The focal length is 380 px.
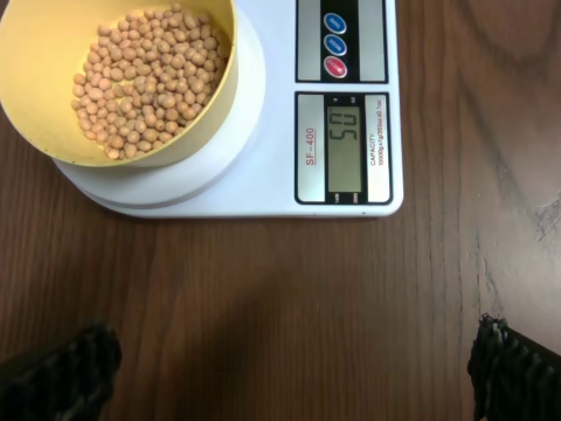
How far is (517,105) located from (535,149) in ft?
0.10

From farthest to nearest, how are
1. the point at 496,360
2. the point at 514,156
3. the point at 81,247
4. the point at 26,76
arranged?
the point at 81,247 > the point at 514,156 > the point at 26,76 > the point at 496,360

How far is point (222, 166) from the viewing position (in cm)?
20.9

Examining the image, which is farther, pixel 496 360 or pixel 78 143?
pixel 78 143

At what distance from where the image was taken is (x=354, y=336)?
209mm

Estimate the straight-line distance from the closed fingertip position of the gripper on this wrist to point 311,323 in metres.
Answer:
0.12

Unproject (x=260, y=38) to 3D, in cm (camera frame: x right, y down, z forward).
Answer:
(-1.2, -10.6, 23.5)

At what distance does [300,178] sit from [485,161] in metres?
0.11

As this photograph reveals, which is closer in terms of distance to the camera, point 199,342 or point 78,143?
point 78,143

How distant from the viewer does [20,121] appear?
0.18 metres

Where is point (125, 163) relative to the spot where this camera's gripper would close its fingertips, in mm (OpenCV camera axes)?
(-68, -54, 66)

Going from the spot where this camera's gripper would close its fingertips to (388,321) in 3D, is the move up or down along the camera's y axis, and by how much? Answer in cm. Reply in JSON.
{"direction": "down", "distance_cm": 2.8}

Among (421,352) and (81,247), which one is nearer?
(421,352)

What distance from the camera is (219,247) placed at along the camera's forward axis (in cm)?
23.1

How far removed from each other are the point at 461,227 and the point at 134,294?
19.7cm

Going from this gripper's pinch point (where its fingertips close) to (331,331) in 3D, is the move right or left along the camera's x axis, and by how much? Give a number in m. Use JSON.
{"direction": "right", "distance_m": 0.025}

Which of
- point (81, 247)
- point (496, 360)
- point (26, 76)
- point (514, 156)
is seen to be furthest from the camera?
point (81, 247)

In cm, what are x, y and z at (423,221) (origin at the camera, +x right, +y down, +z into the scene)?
(8.3, 0.6, 21.6)

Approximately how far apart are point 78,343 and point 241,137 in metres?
0.14

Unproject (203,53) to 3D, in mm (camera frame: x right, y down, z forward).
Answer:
(-40, -83, 201)

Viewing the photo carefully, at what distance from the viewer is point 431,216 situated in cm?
21.6

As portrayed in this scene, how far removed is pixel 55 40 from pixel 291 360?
8.46 inches

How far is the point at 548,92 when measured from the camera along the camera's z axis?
0.721 feet

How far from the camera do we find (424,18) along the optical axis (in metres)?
0.24

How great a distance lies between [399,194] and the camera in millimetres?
207

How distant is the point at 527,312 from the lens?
198mm

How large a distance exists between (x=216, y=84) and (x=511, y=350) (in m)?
0.17
